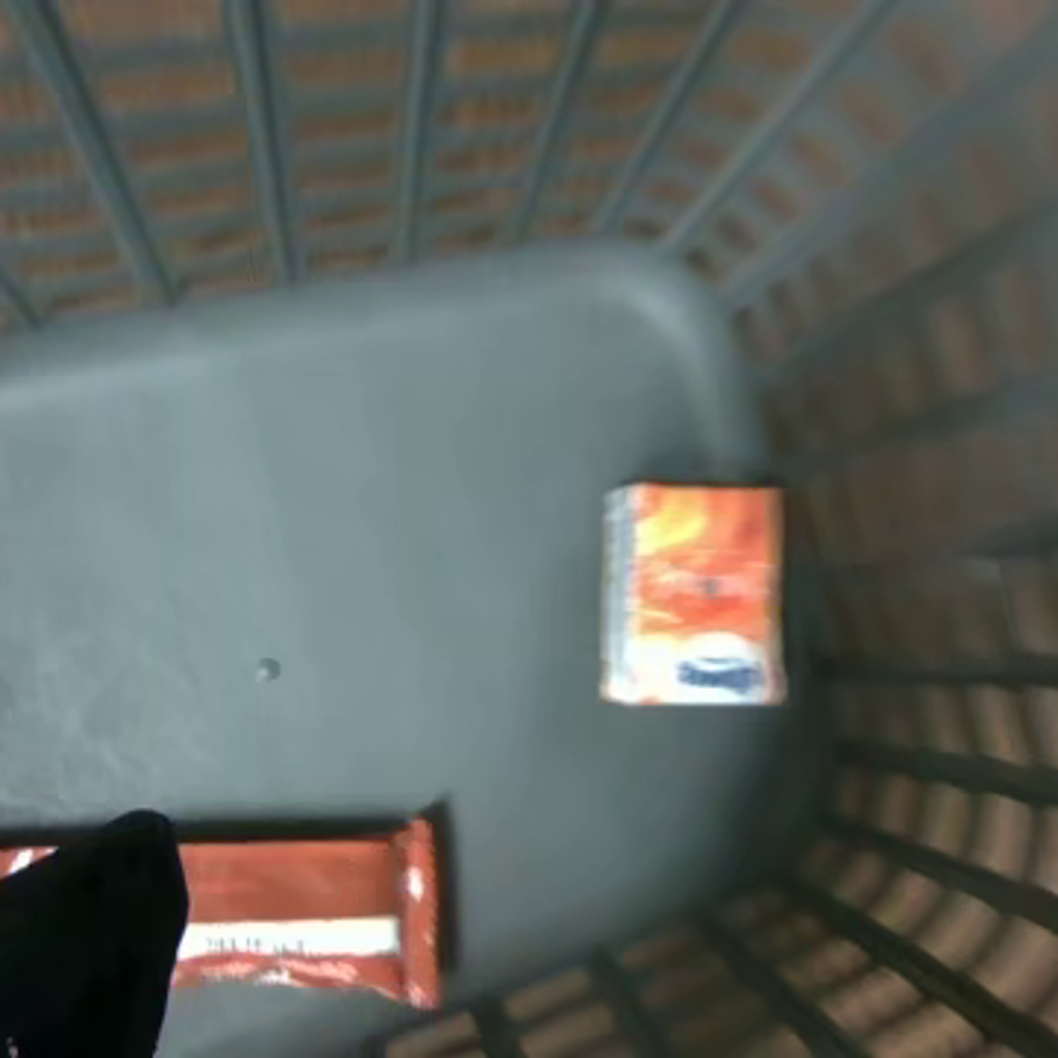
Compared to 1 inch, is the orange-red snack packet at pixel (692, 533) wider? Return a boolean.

true

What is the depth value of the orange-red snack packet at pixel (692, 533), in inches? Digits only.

12.2

